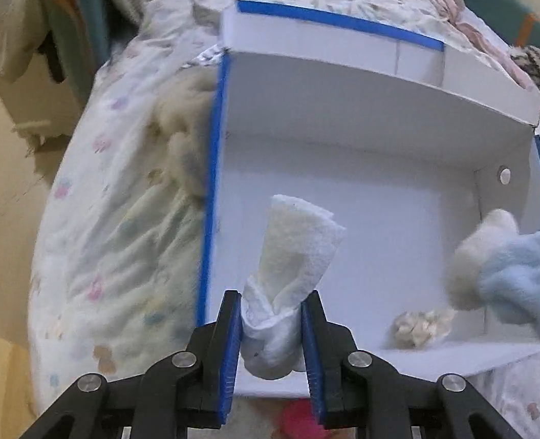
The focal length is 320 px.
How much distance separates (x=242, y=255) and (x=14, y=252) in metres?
0.862

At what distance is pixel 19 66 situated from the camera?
41.2cm

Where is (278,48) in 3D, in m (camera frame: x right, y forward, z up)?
(0.011, 0.395, 0.239)

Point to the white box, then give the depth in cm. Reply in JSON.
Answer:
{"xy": [355, 170], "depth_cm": 33.2}

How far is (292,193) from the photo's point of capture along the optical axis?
31.5 centimetres

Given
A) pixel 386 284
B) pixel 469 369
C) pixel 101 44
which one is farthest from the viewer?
pixel 101 44

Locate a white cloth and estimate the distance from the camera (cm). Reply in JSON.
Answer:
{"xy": [292, 272], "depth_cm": 11.3}

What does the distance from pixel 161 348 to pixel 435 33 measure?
3.280 feet

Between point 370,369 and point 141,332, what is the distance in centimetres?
23.8

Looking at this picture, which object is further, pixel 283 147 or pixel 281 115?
pixel 283 147

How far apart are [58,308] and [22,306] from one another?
25.55 inches

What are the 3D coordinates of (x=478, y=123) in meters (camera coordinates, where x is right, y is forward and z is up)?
(0.212, 0.260, 0.097)

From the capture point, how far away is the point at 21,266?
70.7cm

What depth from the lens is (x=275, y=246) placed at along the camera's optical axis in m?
0.116

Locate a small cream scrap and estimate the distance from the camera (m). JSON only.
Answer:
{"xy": [422, 320], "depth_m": 0.279}

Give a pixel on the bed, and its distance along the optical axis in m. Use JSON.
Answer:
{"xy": [120, 195], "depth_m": 0.308}

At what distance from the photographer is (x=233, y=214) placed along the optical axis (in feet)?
0.994

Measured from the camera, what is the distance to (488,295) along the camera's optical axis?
13.2 centimetres

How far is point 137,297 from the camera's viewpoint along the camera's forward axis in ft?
0.887

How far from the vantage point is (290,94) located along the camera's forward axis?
0.829ft

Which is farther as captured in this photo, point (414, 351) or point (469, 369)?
point (414, 351)
